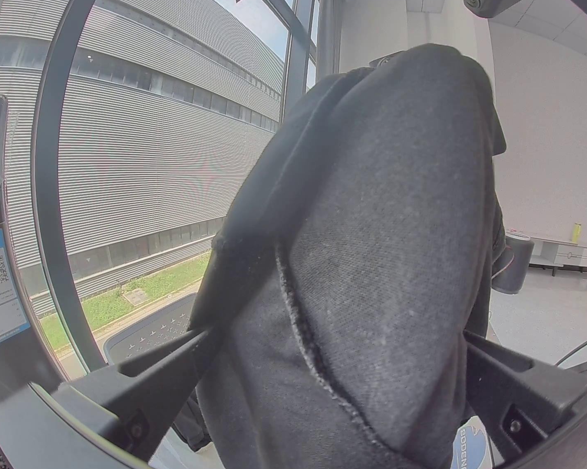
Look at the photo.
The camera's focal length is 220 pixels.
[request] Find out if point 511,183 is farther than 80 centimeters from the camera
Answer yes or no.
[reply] Yes
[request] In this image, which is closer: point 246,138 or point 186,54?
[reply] Point 186,54
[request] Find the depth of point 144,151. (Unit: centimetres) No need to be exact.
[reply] 68 centimeters
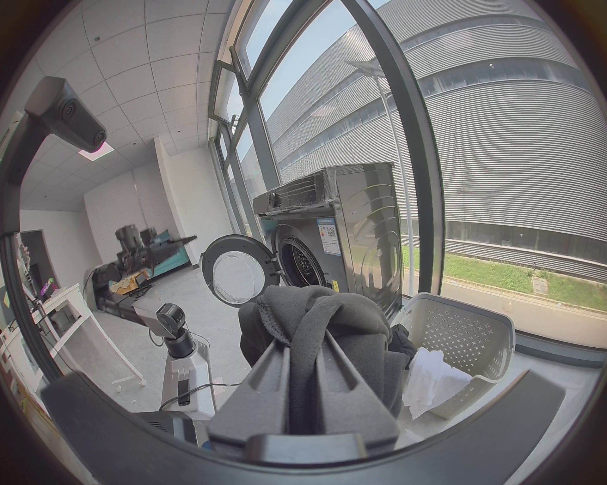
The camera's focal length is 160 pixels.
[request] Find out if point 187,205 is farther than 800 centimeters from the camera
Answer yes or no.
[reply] No
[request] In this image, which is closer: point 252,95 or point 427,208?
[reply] Point 427,208
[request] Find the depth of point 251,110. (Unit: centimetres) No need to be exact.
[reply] 151 centimeters
